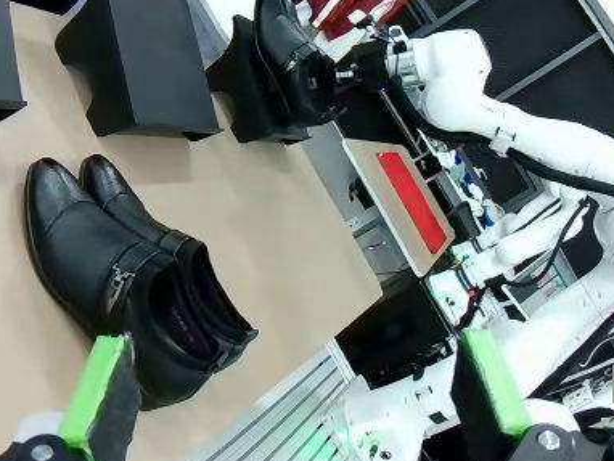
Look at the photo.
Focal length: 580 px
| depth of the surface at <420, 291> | 2.05 metres |
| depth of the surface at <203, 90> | 0.84 metres |
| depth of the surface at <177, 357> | 0.49 metres |
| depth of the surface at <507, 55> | 4.37 metres |
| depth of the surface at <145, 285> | 0.49 metres |
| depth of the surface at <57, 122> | 0.63 metres |
